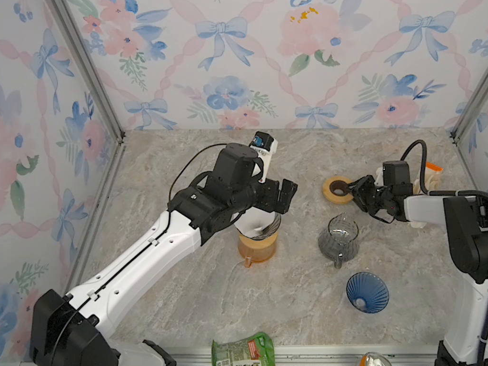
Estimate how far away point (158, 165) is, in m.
1.14
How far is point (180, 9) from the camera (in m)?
0.94
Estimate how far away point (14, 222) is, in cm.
74.9
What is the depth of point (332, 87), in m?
1.13
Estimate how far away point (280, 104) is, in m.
1.18
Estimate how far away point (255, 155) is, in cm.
59.5
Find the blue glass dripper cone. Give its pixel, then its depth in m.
(367, 293), 0.847 m
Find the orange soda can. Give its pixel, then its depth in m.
(373, 365), 0.684 m
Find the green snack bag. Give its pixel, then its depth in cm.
(246, 364), 75.1 cm
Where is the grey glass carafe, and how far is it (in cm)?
(339, 243), 88.1 cm
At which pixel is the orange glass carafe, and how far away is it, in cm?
(251, 251), 87.9 cm
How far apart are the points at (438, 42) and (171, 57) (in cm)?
77.0
